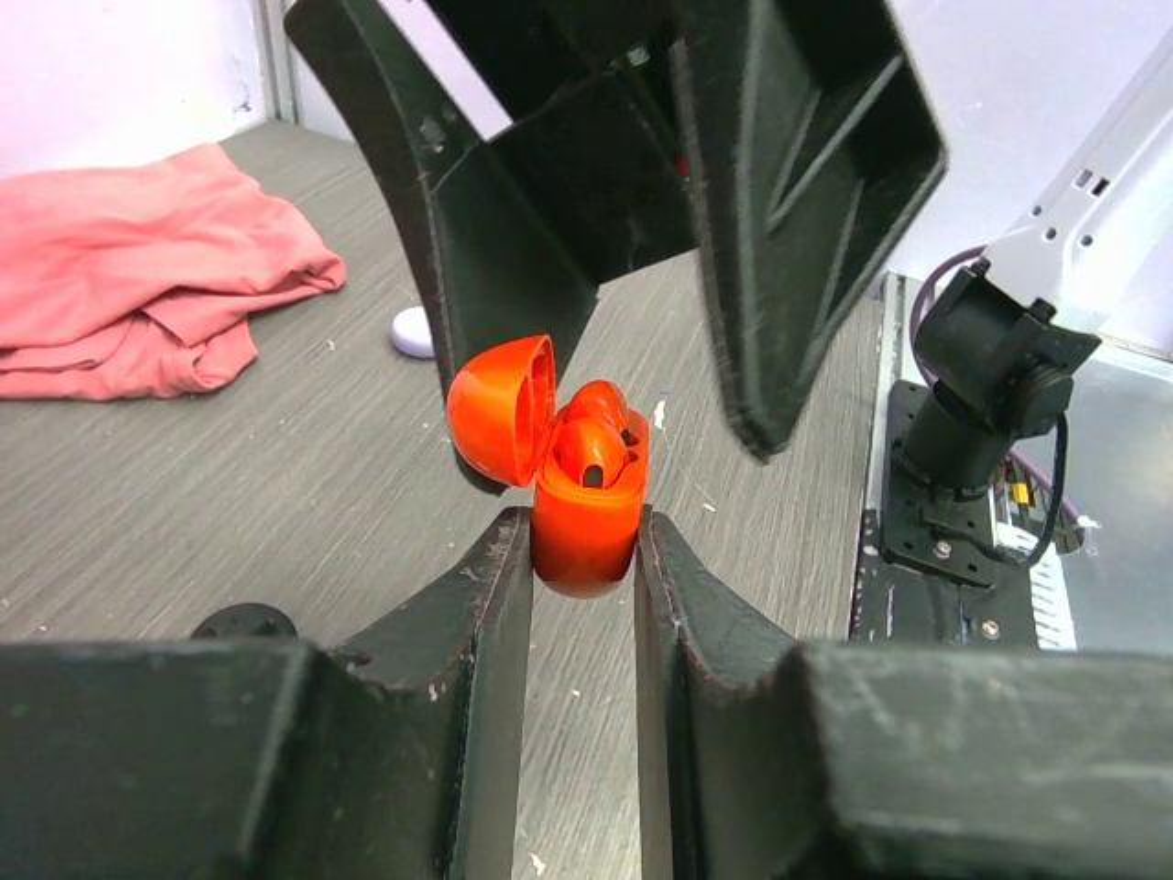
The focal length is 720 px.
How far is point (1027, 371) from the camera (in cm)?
40.4
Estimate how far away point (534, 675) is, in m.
0.36
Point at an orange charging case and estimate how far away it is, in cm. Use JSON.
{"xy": [506, 429], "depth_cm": 12.3}
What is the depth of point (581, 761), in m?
0.33
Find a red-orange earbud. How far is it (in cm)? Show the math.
Location: (589, 448)
Endpoints: (554, 453), (625, 453)
Size in the image = 625 − 554 = 71 px
True size ≈ 1.3 cm
Depth = focal length × true size ÷ size in the image = 720 × 1.3 ÷ 71 = 13.2 cm
